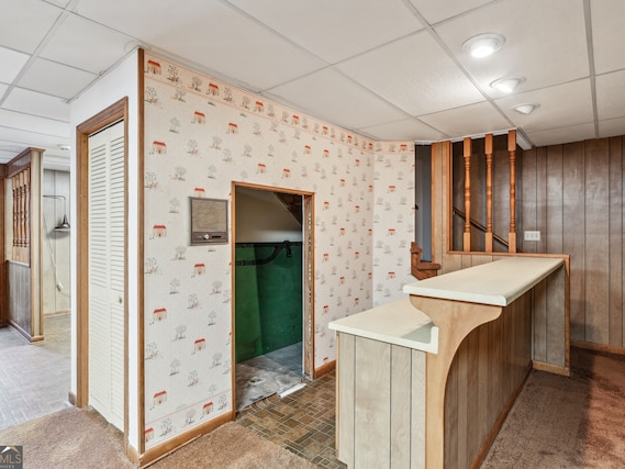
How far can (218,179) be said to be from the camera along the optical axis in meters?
2.44

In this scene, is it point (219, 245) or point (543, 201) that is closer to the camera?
point (219, 245)

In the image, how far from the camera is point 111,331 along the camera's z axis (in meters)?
2.42

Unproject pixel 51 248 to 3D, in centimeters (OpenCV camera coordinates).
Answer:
(-404, 22, 544)

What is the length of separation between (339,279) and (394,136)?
164 cm

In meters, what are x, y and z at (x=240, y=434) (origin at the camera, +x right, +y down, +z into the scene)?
(-0.49, 1.34, 2.39)

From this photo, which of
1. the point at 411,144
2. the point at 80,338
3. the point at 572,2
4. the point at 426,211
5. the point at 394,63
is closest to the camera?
the point at 572,2

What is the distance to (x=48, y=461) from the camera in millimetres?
2071

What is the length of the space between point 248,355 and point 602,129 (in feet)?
14.0

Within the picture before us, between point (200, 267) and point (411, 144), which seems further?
point (411, 144)

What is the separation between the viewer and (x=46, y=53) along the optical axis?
2.01 metres

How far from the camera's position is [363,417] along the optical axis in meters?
1.79

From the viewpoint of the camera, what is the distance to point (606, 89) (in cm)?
262

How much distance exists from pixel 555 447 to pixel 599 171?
3184 mm

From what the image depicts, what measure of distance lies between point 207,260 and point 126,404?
0.98 metres

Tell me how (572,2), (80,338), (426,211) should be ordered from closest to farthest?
1. (572,2)
2. (80,338)
3. (426,211)

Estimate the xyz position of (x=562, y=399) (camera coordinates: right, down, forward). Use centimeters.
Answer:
(200, 132, 292)

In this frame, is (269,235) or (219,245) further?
(269,235)

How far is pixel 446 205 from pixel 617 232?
6.18 feet

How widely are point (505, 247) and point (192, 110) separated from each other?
406 centimetres

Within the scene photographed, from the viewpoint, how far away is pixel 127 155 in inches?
83.3

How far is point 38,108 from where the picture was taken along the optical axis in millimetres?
2864

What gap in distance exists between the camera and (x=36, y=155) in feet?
13.9
